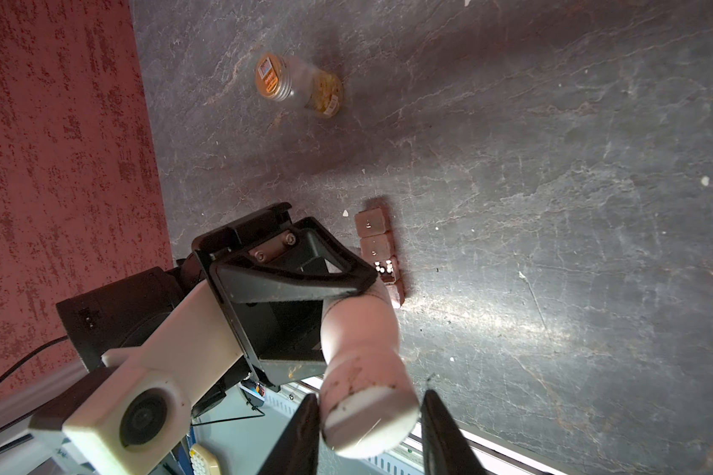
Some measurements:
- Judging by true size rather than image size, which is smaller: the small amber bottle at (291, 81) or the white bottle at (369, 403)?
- The white bottle.
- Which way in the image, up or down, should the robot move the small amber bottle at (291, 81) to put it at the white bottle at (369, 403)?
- Down.
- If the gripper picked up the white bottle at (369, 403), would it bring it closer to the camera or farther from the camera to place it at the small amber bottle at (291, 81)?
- Farther.
